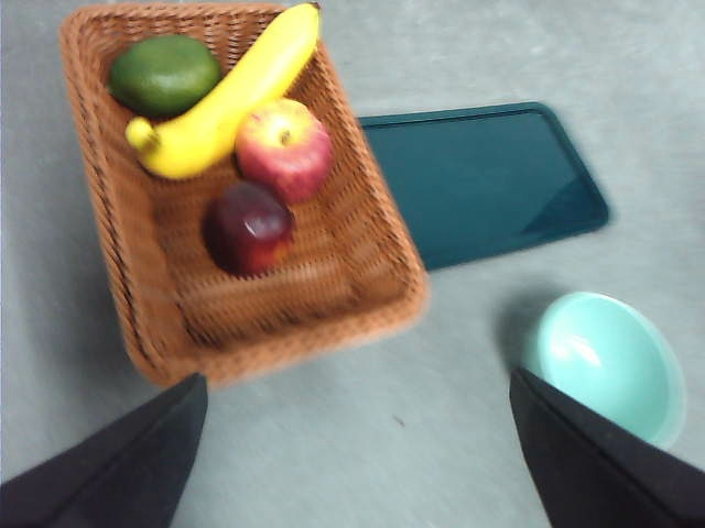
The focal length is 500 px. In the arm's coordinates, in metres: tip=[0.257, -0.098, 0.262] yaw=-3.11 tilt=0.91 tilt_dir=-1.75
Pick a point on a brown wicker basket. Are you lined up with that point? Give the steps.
Brown wicker basket: at (350, 277)
Spot straight below the gripper: (269, 490)
Offset right in the image ≈ 0.049 m
Offset up in the image ≈ 0.152 m
Image right, in the arm's axes = (cos(yaw), sin(yaw)) = (cos(-3.11), sin(-3.11)) = (-1.000, -0.032)
Image up, in the arm's axes = (-sin(yaw), cos(yaw)) = (0.032, -1.000)
Move = offset right · image right + offset up · image up = 0.049 · (-1.000, -0.032) + 0.152 · (0.032, -1.000) = (-0.044, -0.154) m
New position = tip + move = (0.257, -0.098) + (-0.044, -0.154) = (0.213, -0.252) m
Length of the move = √((-0.044)² + (-0.154)²) = 0.160 m
Lined up (within 0.02 m)? 0.160 ≥ 0.02, so no
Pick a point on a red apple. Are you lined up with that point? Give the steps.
Red apple: at (282, 145)
Spot straight below the gripper: (269, 490)
Offset right in the image ≈ -0.017 m (measured parallel to the ground, though from here the point appears right of the landing spot)
Offset up in the image ≈ 0.214 m
Image right, in the arm's axes = (cos(yaw), sin(yaw)) = (cos(-3.11), sin(-3.11)) = (-1.000, -0.032)
Image up, in the arm's axes = (-sin(yaw), cos(yaw)) = (0.032, -1.000)
Move = offset right · image right + offset up · image up = -0.017 · (-1.000, -0.032) + 0.214 · (0.032, -1.000) = (0.024, -0.213) m
New position = tip + move = (0.257, -0.098) + (0.024, -0.213) = (0.281, -0.311) m
Length of the move = √(0.024² + (-0.213)²) = 0.214 m
Lined up (within 0.02 m)? 0.214 ≥ 0.02, so no
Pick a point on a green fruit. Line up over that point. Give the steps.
Green fruit: at (165, 74)
Spot straight below the gripper: (269, 490)
Offset right in the image ≈ -0.106 m
Offset up in the image ≈ 0.268 m
Image right, in the arm's axes = (cos(yaw), sin(yaw)) = (cos(-3.11), sin(-3.11)) = (-1.000, -0.032)
Image up, in the arm's axes = (-sin(yaw), cos(yaw)) = (0.032, -1.000)
Move = offset right · image right + offset up · image up = -0.106 · (-1.000, -0.032) + 0.268 · (0.032, -1.000) = (0.115, -0.265) m
New position = tip + move = (0.257, -0.098) + (0.115, -0.265) = (0.372, -0.363) m
Length of the move = √(0.115² + (-0.265)²) = 0.289 m
Lined up to begin with (within 0.02 m)? 0.289 ≥ 0.02, so no
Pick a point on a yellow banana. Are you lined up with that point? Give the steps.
Yellow banana: at (177, 149)
Spot straight below the gripper: (269, 490)
Offset right in the image ≈ -0.086 m
Offset up in the image ≈ 0.200 m
Image right, in the arm's axes = (cos(yaw), sin(yaw)) = (cos(-3.11), sin(-3.11)) = (-1.000, -0.032)
Image up, in the arm's axes = (-sin(yaw), cos(yaw)) = (0.032, -1.000)
Move = offset right · image right + offset up · image up = -0.086 · (-1.000, -0.032) + 0.200 · (0.032, -1.000) = (0.092, -0.197) m
New position = tip + move = (0.257, -0.098) + (0.092, -0.197) = (0.349, -0.295) m
Length of the move = √(0.092² + (-0.197)²) = 0.217 m
Lined up (within 0.02 m)? 0.217 ≥ 0.02, so no
